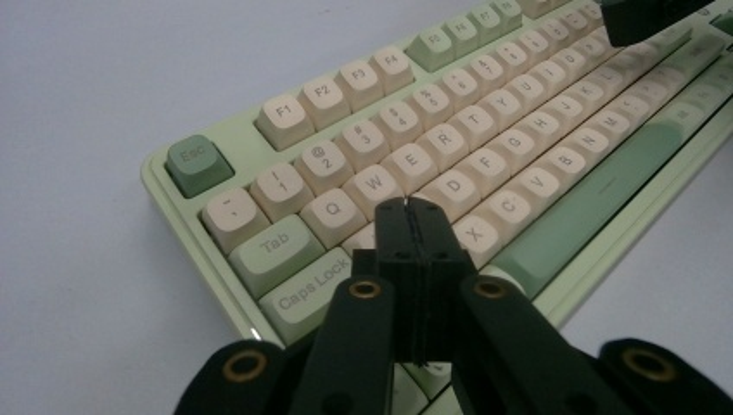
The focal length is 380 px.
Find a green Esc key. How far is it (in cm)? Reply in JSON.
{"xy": [199, 168], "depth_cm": 13.1}
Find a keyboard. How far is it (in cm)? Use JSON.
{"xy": [548, 130], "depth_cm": 16.2}
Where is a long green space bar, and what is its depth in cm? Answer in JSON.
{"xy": [533, 258], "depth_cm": 12.9}
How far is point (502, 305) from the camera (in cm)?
6.2
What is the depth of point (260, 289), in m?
0.119
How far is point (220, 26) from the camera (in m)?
0.244
